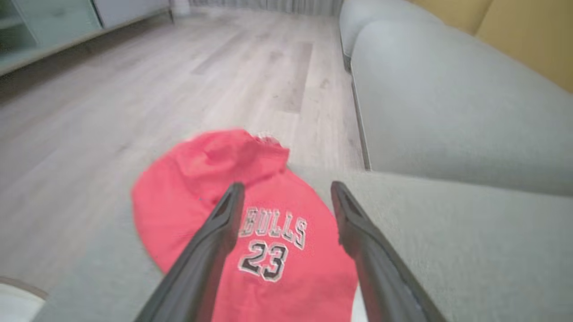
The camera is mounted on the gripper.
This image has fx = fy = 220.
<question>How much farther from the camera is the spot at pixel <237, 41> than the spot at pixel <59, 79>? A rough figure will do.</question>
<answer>My estimate is 614 millimetres.</answer>
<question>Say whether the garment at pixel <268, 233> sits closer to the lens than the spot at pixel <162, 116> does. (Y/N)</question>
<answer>Y</answer>
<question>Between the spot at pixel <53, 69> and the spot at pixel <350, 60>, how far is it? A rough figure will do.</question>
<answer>About 1964 millimetres.</answer>
